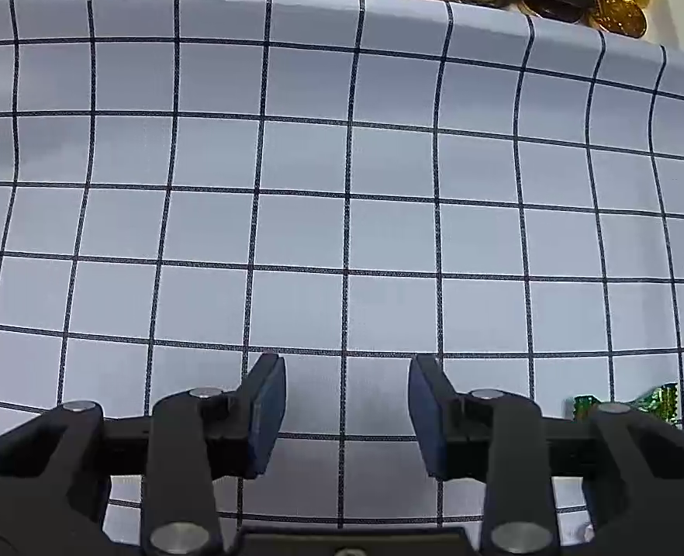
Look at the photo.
The z-distance from the camera to the point at column 26, row 355 is 0.227 m.
Between the point at column 388, row 417 and the point at column 317, row 92, the distance is 0.146 m.
Measured from the camera, the point at column 388, row 417 is 0.232 m away.
Looking through the camera, the point at column 317, row 92 is about 0.253 m away.
The camera sees the point at column 333, row 143 at a depth of 0.259 m.
